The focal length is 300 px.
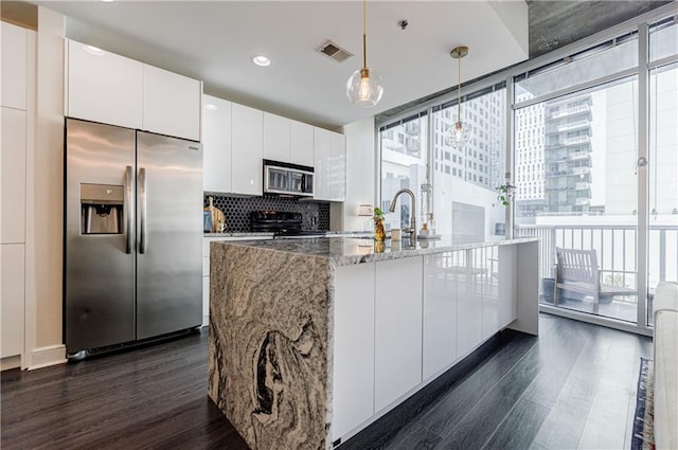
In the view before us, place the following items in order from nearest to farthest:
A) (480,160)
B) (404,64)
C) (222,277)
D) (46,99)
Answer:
(222,277) < (46,99) < (404,64) < (480,160)

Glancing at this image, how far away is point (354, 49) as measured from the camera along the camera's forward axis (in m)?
2.74

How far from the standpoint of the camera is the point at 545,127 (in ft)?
12.3

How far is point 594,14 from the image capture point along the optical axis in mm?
3000

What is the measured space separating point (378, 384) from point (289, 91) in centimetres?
342

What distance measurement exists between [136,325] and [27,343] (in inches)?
26.4

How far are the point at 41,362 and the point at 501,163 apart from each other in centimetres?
520

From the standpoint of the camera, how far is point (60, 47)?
233 cm

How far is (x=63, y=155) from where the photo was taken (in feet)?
7.72

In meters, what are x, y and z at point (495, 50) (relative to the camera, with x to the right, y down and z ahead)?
(1.42, -1.59, 2.72)

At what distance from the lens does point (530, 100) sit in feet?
12.6

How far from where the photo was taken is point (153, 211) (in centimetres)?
267

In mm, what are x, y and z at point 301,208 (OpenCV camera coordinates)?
(-612, -276, 4863)

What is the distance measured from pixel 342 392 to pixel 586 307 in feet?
11.5

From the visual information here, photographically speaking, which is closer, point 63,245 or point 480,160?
point 63,245

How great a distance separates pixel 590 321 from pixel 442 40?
3.30 meters

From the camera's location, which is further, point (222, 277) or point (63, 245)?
point (63, 245)

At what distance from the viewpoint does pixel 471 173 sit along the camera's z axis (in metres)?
4.55

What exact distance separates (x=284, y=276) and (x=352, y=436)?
0.91m

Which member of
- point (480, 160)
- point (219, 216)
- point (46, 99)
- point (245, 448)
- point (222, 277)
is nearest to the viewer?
point (245, 448)

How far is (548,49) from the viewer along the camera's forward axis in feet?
11.7

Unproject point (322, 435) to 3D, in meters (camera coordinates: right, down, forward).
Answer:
(-0.06, 0.79, 1.12)
